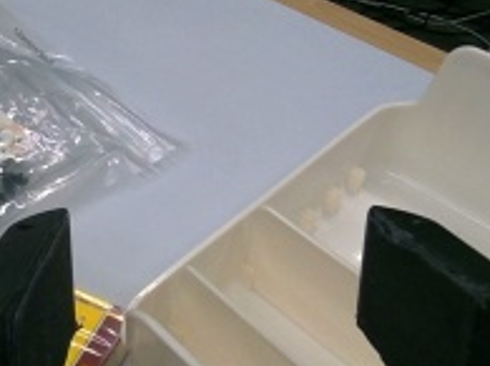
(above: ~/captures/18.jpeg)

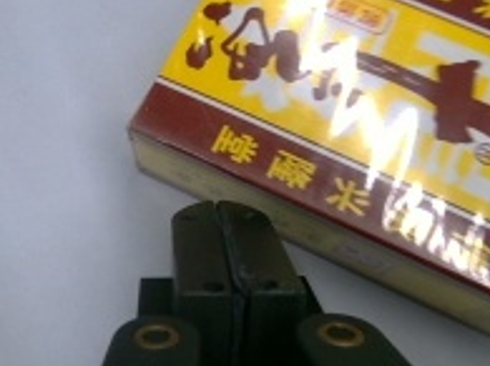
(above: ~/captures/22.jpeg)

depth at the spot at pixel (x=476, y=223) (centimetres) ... 10.0
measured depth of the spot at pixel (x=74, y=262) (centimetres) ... 11.4
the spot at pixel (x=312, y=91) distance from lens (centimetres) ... 10.5
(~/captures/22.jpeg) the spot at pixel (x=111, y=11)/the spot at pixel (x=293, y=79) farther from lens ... spot at pixel (x=111, y=11)
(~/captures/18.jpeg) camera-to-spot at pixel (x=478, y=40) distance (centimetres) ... 190.1
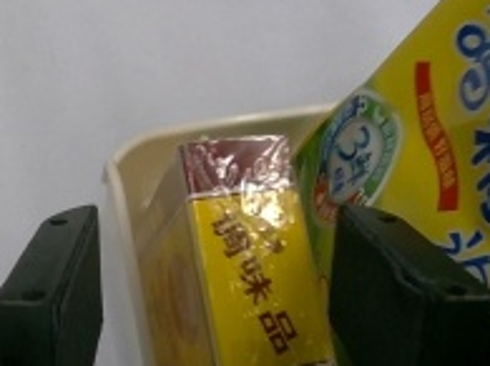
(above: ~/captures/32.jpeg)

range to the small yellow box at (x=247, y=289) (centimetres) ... 11.0
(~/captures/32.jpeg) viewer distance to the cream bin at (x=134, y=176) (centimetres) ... 18.7
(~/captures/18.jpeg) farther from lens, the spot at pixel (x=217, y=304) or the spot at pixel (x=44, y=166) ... spot at pixel (x=44, y=166)
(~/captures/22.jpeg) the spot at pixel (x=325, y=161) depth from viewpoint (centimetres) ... 10.1
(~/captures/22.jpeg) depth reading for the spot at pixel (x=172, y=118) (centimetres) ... 10.1
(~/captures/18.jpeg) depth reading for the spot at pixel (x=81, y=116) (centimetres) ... 35.8
